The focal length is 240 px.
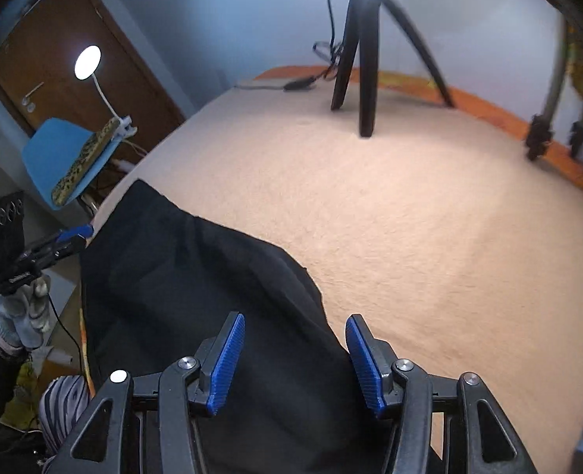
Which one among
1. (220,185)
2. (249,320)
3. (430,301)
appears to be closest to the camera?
(430,301)

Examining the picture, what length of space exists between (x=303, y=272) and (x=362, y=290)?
4.1cm

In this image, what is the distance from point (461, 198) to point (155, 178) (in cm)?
42.8

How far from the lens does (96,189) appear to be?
871 millimetres

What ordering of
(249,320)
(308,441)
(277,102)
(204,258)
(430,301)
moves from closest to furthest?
1. (308,441)
2. (430,301)
3. (249,320)
4. (204,258)
5. (277,102)

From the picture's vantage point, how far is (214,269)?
0.183 m

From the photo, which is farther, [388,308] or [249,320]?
[249,320]

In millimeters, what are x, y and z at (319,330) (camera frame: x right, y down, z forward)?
(16, 54, 131)

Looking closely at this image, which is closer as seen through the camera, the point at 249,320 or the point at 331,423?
the point at 331,423

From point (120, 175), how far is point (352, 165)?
1.209 metres

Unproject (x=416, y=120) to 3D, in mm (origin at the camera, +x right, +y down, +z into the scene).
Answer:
(130, -124, 207)

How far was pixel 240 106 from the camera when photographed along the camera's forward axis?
386 millimetres

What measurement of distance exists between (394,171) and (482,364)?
0.156 metres

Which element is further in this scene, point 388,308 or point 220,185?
point 220,185

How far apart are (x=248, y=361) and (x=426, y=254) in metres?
0.132

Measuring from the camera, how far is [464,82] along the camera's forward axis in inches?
8.16

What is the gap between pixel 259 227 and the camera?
0.656ft

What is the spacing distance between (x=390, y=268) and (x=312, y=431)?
10.9 cm

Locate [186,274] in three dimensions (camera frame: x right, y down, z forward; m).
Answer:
(-0.088, 0.030, 0.187)

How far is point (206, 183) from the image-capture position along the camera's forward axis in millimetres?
273

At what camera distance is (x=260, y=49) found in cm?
49.9

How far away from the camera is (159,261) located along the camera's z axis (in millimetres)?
210

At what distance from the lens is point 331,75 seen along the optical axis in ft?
1.113
